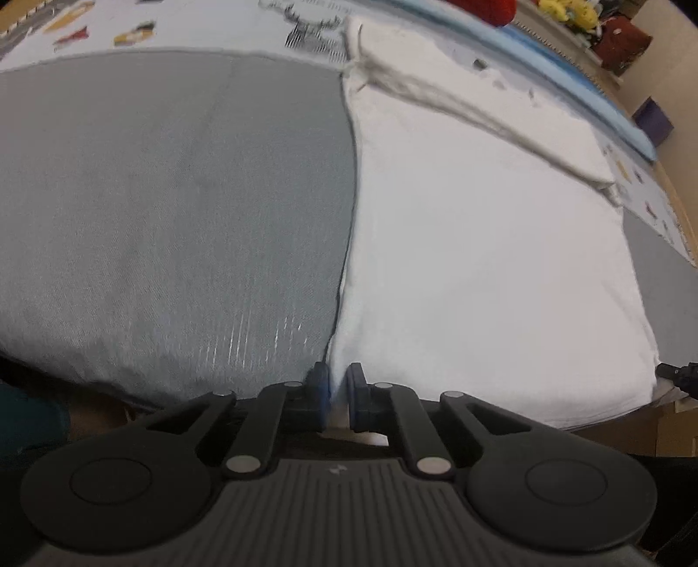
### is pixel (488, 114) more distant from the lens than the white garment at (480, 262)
yes

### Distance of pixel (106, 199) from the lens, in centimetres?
In this image, the depth of pixel (106, 199) is roughly 17.8 centimetres.

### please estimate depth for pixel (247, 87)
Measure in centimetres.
Pixel (247, 87) is at a depth of 25.3 centimetres.

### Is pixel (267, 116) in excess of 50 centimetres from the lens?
no

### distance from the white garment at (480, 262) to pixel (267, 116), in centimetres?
The distance from the white garment at (480, 262) to pixel (267, 116) is 21.6 centimetres.

